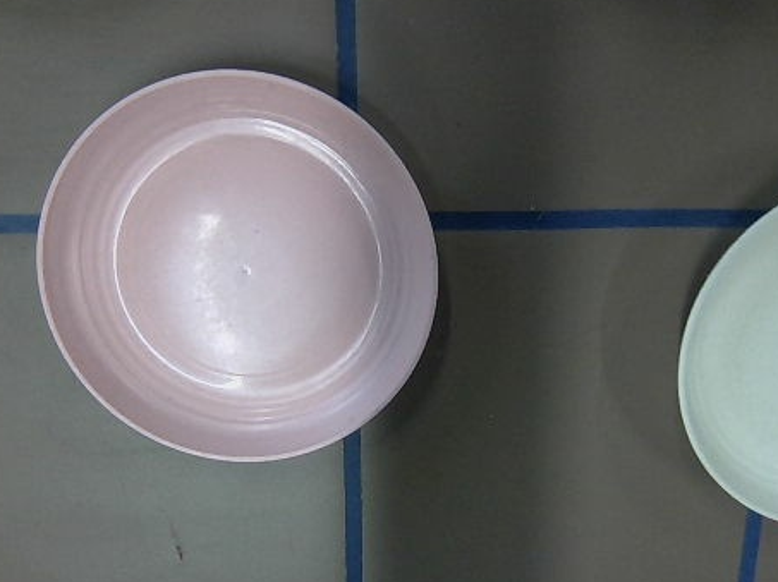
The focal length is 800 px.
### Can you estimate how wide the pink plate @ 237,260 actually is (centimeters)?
20.6 cm

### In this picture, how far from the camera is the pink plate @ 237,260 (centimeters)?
43.1 cm

